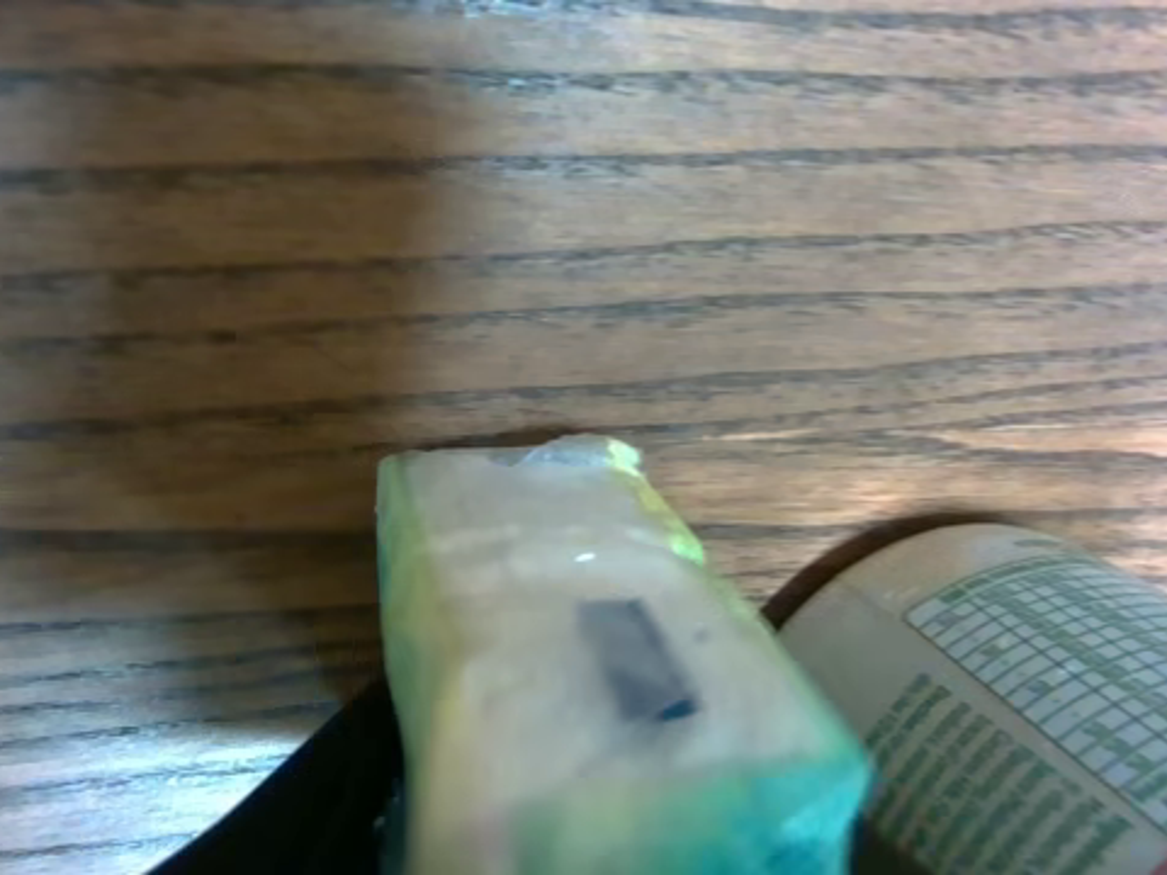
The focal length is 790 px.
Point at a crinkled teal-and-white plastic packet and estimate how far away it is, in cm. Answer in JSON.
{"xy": [630, 744], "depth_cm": 6.1}
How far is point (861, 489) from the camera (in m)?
0.104
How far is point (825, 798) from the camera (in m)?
0.062
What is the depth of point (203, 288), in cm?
7.3
